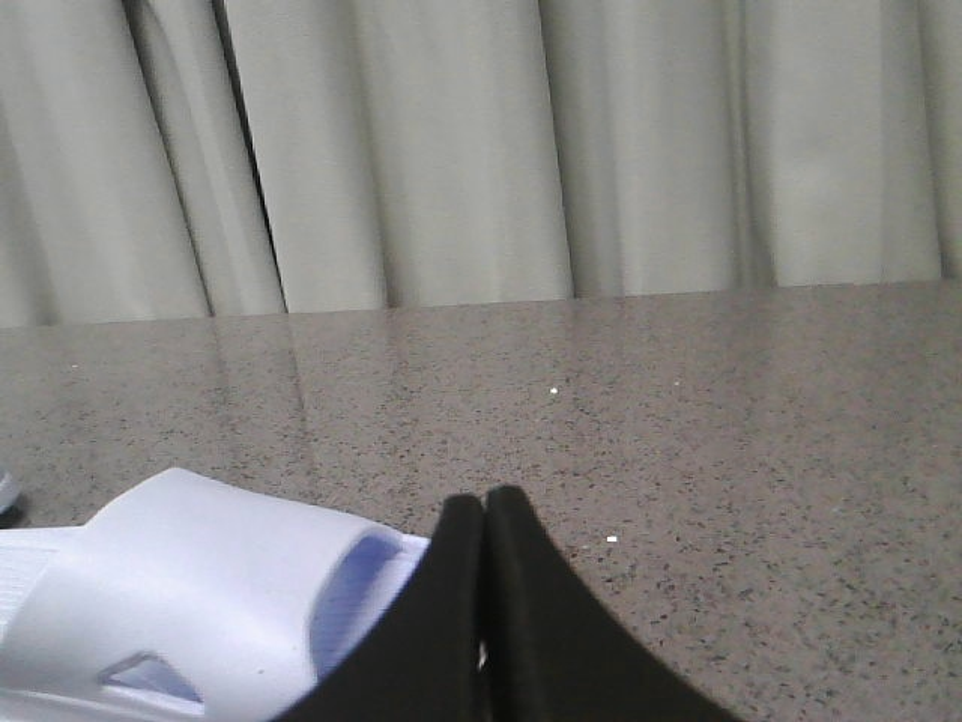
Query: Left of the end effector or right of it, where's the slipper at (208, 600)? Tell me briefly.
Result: With the gripper as reference, the slipper at (208, 600) sits to the left.
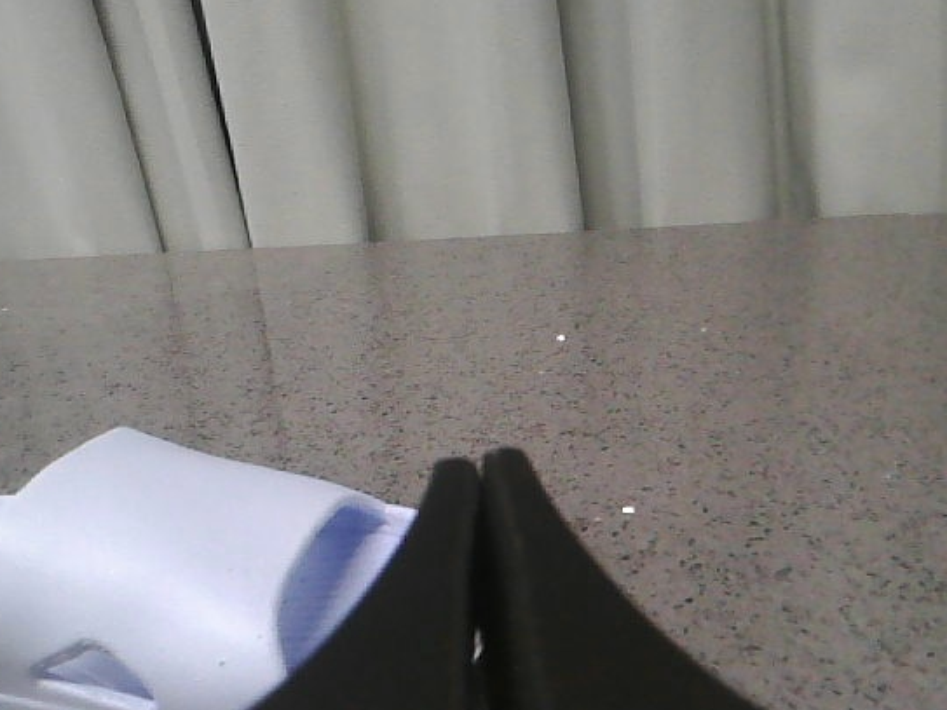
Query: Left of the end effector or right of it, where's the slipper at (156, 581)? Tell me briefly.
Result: With the gripper as reference, the slipper at (156, 581) sits to the left.
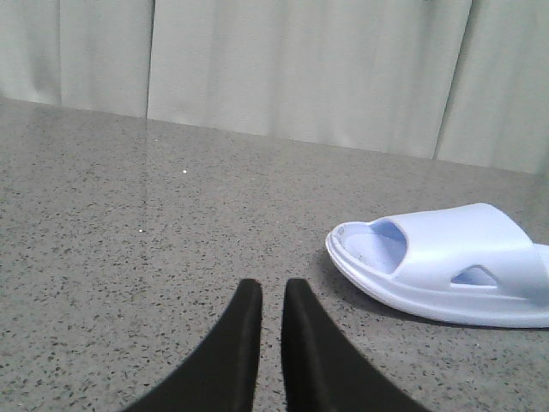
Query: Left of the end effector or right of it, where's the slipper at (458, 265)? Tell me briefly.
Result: With the gripper as reference, the slipper at (458, 265) sits to the right.
